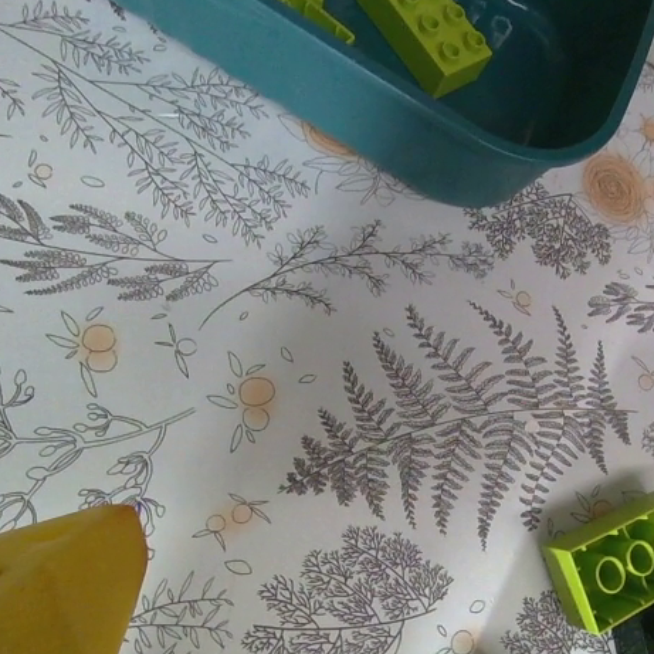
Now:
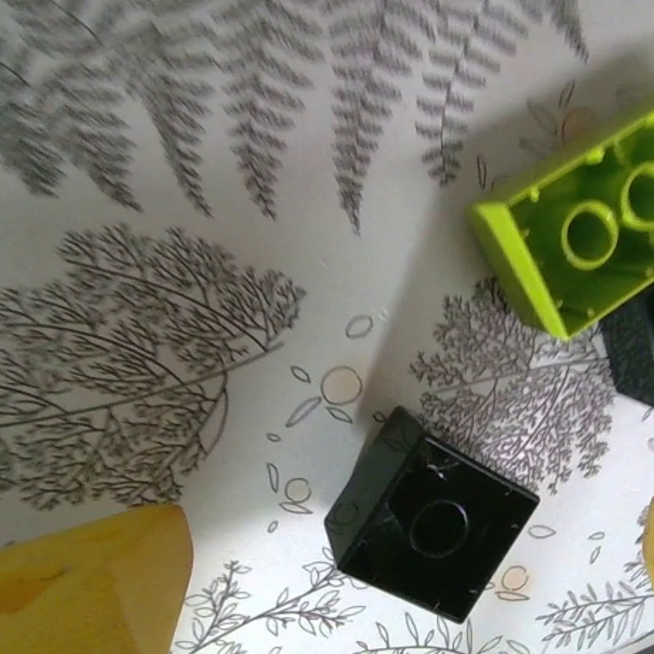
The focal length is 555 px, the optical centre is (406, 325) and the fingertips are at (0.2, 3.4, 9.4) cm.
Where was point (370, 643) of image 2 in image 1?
out of view
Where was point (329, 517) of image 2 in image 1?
out of view
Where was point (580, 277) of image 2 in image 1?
[605, 598]
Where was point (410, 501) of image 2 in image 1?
out of view
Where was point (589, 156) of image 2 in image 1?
[611, 532]
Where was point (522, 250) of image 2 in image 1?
[577, 578]
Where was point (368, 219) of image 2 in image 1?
[490, 544]
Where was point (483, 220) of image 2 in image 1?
[554, 557]
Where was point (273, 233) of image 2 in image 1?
[442, 543]
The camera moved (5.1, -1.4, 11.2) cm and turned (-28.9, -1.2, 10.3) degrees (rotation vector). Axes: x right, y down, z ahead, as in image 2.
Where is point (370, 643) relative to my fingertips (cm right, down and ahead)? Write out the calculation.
Match in image 1: out of view, so can't triangulate
Estimated depth ≈ 13.5 cm
Right of the camera = (x - centre x) × depth / focal length = (370 - 406) × 13.5 / 555 = -0.9 cm
Down from the camera = (y - centre y) × depth / focal length = (643 - 325) × 13.5 / 555 = 7.7 cm
Offset = (right, down, depth) - fingertips = (-0.9, 7.7, 13.5) - (0.2, 3.4, 9.4) = (-1.1, 4.3, 4.1) cm
Between the fingers? no
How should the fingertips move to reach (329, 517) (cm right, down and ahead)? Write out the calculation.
Match in image 1: out of view, so can't triangulate
Estimated depth ≈ 11.8 cm
Right of the camera = (x - centre x) × depth / focal length = (329 - 406) × 11.8 / 555 = -1.6 cm
Down from the camera = (y - centre y) × depth / focal length = (517 - 325) × 11.8 / 555 = 4.1 cm
Offset = (right, down, depth) - fingertips = (-1.6, 4.1, 11.8) - (0.2, 3.4, 9.4) = (-1.8, 0.7, 2.4) cm
Between the fingers? no
